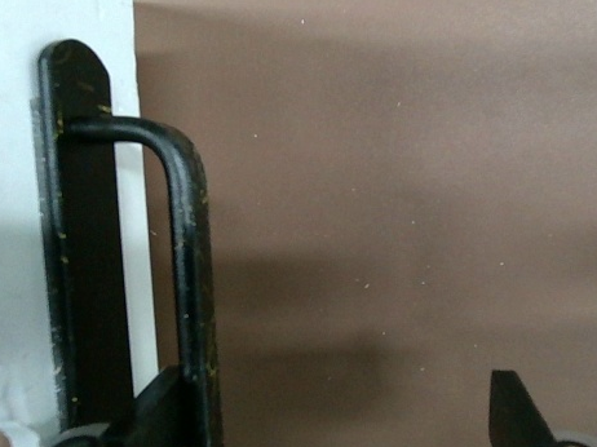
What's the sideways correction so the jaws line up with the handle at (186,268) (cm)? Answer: 4.0cm left, more or less.
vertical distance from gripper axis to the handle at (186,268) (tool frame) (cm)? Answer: That's 4.9cm up, gripper frame.
